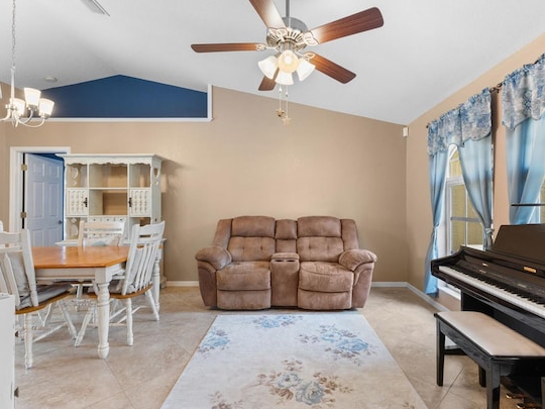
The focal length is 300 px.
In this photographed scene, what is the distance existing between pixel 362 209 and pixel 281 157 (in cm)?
140

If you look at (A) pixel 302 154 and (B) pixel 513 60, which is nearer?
(B) pixel 513 60

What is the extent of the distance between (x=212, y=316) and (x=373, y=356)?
5.53 feet

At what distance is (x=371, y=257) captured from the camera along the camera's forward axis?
324 centimetres

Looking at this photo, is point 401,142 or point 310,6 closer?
point 310,6

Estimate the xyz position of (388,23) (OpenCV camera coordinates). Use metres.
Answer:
(0.88, -1.37, 2.19)

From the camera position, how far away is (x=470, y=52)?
7.47ft

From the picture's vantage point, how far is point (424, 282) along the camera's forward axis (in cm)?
343

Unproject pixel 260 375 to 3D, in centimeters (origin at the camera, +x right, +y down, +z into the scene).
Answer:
(-8, 118, 205)

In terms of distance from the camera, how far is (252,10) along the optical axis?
7.96 ft

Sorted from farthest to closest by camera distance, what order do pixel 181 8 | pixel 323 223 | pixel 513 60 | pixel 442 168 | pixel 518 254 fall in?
pixel 323 223 → pixel 442 168 → pixel 181 8 → pixel 513 60 → pixel 518 254

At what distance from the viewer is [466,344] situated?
1.54 metres

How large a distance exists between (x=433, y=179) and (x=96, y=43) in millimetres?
4199

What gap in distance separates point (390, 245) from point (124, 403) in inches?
139

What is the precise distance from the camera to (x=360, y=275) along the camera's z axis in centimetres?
320

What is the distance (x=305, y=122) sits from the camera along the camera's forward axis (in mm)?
4236

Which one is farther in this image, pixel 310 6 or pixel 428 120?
pixel 428 120

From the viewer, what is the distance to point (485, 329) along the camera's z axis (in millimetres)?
1564

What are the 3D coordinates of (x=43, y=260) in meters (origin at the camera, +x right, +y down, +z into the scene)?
(-1.74, 0.43, 2.36)

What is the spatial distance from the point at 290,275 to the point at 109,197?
292cm

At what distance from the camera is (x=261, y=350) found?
2.39 meters

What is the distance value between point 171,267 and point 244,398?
9.38 feet

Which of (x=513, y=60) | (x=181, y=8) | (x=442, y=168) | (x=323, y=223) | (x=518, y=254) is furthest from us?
(x=323, y=223)
